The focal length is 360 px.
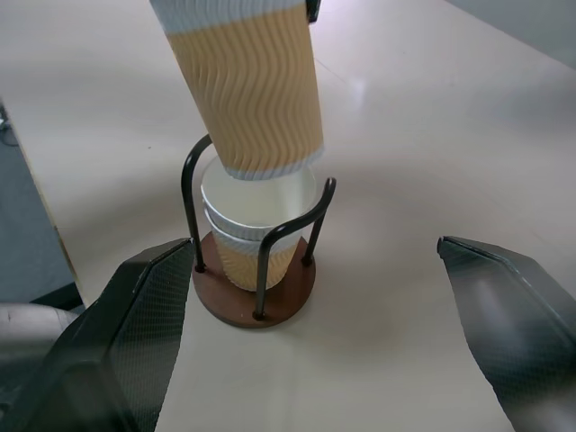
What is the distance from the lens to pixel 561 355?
0.199ft

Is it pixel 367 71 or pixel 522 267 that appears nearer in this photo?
pixel 522 267

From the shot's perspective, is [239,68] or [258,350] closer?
[239,68]

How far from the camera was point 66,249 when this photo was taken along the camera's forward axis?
306 millimetres

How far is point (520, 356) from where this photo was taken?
7.0 centimetres

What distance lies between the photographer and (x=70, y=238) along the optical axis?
31.2 centimetres

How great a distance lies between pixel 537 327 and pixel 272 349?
0.226 m

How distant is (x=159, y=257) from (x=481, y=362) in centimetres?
7.8

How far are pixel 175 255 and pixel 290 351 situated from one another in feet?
0.682

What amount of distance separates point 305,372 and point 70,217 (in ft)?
0.818

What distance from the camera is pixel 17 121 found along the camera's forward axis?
0.393m

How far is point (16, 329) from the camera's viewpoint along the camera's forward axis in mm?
424

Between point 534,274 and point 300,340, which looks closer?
point 534,274

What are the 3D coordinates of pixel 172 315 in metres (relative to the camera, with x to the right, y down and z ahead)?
(-0.027, 0.024, 0.085)

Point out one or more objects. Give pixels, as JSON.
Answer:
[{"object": "wire cup holder", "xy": [259, 274]}]

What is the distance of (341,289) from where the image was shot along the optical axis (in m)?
0.304

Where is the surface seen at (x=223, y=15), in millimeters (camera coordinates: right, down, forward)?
(-22, -72, 128)

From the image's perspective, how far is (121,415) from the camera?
6.1 cm
